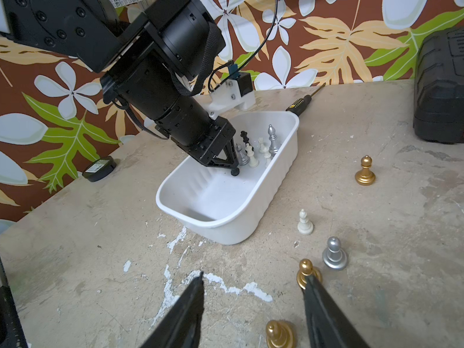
Which image direction, right or left, takes a centred tool away from the silver pawn located at (x=334, y=256)? Answer: Left.
Turned upside down by a half turn, would the image show the silver pawn located at (x=334, y=256) in its right half? Answer: No.
